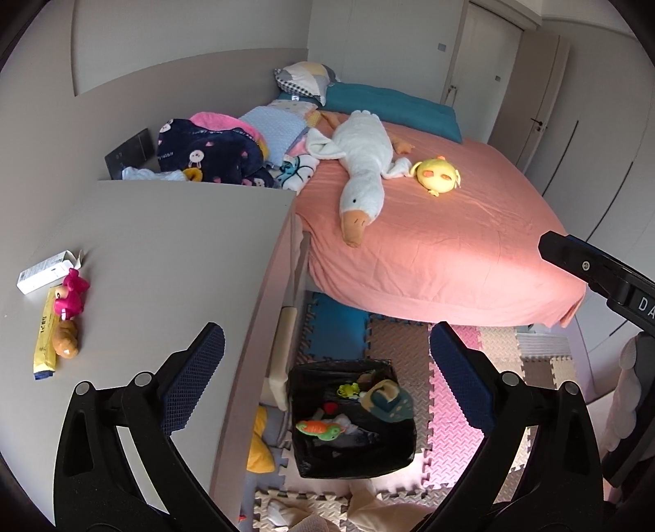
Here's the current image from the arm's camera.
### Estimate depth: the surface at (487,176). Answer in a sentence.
The surface at (487,176) appears at a camera distance of 1.246 m.

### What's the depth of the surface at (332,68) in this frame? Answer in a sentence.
The surface at (332,68) is at a depth of 2.142 m.

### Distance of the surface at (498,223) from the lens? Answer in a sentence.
In camera coordinates, the surface at (498,223) has a depth of 0.922 m.

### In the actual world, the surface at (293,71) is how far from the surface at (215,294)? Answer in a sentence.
From the surface at (293,71) to the surface at (215,294) it is 1.760 m.

